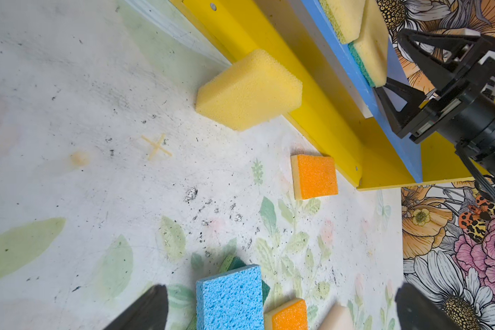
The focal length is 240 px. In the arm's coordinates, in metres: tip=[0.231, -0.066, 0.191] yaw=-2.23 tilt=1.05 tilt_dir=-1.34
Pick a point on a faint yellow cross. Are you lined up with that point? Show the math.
Faint yellow cross: pixel (157, 144)
Where the gripper would land, going straight down: (125, 264)
Gap right in the image ≈ 0.012 m
Gap up in the image ≈ 0.107 m
Image right, in the arm's axes = (cos(yaw), sin(yaw)) = (cos(-2.23), sin(-2.23)) = (-0.612, -0.790)
Image up, in the arm's axes = (-sin(yaw), cos(yaw)) = (0.790, -0.612)
Move = gap right × image right + gap up × image up = 0.012 × (-0.612, -0.790) + 0.107 × (0.790, -0.612) = (0.077, -0.075) m
New position = tip + move = (0.231, -0.066) + (0.077, -0.075) = (0.308, -0.141) m
Distance to move = √(0.077² + (-0.075)²) = 0.107 m
Lined up (within 0.02 m)? 0.107 ≥ 0.02, so no
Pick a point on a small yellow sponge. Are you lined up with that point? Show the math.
Small yellow sponge: pixel (255, 91)
Where the gripper would land, going straight down: (125, 264)
Gap right in the image ≈ 0.064 m
Gap up in the image ≈ 0.152 m
Image right, in the arm's axes = (cos(yaw), sin(yaw)) = (cos(-2.23), sin(-2.23)) = (-0.612, -0.790)
Image up, in the arm's axes = (-sin(yaw), cos(yaw)) = (0.790, -0.612)
Move = gap right × image right + gap up × image up = 0.064 × (-0.612, -0.790) + 0.152 × (0.790, -0.612) = (0.081, -0.144) m
New position = tip + move = (0.231, -0.066) + (0.081, -0.144) = (0.312, -0.210) m
Distance to move = √(0.081² + (-0.144)²) = 0.165 m
Lined up (within 0.02 m)? 0.165 ≥ 0.02, so no
